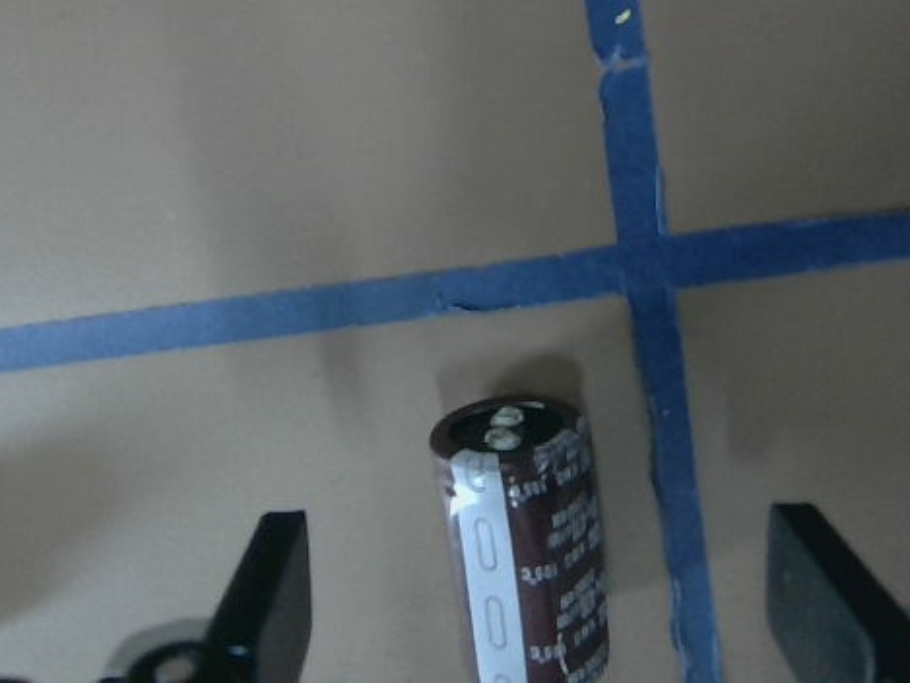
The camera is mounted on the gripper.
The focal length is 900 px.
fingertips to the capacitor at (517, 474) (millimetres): 13
